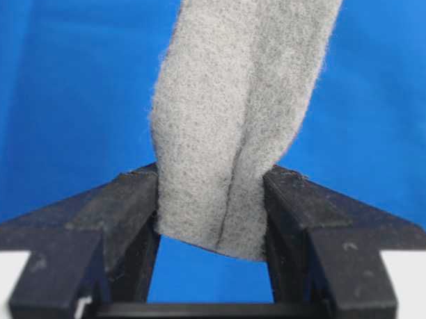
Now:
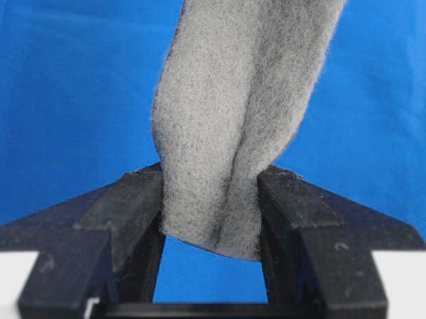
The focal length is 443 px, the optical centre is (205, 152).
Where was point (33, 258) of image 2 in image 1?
on the gripper
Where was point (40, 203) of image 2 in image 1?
hidden
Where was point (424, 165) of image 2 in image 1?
out of view
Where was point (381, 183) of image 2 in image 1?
[405, 190]
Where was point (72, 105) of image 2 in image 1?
[94, 111]
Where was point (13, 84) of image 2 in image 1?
[35, 90]
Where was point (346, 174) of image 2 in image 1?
[370, 181]
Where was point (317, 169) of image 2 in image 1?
[340, 176]
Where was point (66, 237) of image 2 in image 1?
on the gripper
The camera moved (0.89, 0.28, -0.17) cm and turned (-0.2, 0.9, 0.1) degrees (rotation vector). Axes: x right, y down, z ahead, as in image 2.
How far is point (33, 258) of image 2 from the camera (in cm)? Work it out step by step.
Same point in image 1: it moves with the camera, so can't triangulate
Estimated depth ≈ 8.4 cm
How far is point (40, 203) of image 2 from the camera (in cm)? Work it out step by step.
Same point in image 1: hidden, so can't triangulate
Estimated depth ≈ 25.3 cm
